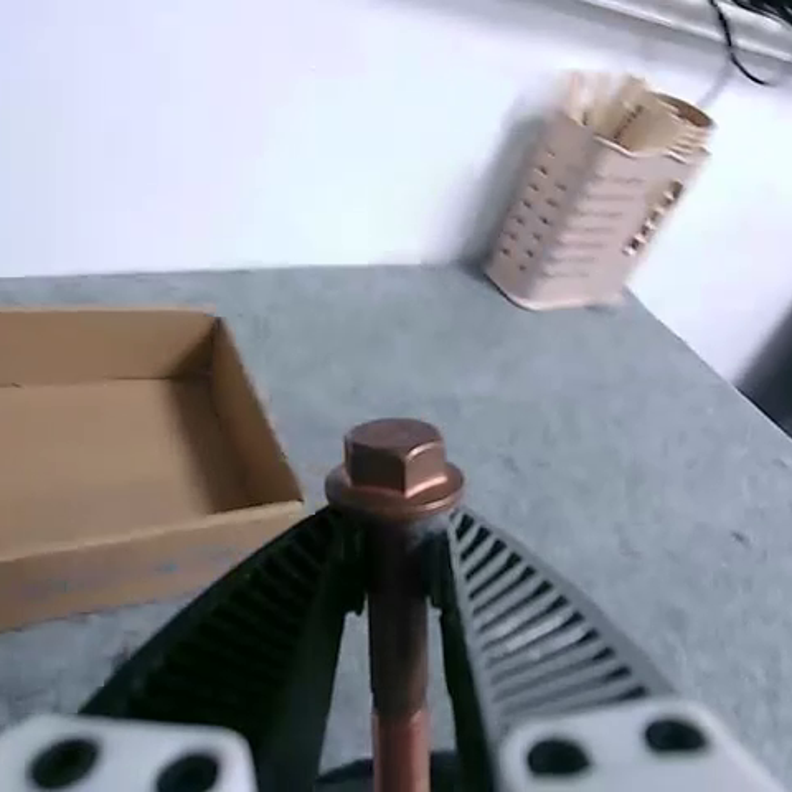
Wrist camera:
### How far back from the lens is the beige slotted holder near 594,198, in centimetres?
About 64.1 centimetres

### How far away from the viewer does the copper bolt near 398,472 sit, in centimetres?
About 11.7 centimetres

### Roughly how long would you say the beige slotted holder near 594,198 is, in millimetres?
About 218 millimetres

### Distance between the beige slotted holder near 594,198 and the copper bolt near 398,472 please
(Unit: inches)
About 22.6 inches

